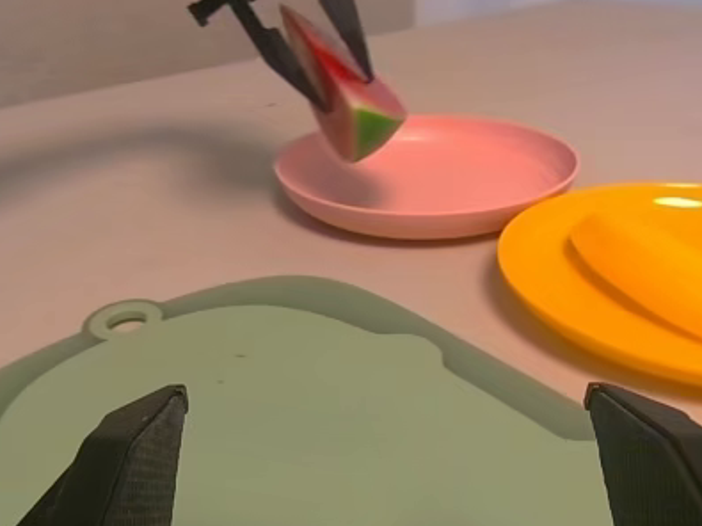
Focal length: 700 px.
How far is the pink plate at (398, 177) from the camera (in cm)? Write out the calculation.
Physical size ≈ 18.1 cm
Endpoints: (278, 177), (574, 177)
Apparent size = 574 - 278 = 296 px
Distance from the camera = focal length · physical size / apparent size = 700 · 18.1 / 296 = 42.8 cm
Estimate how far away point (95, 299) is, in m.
0.356
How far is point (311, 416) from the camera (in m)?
0.270
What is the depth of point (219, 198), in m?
0.461
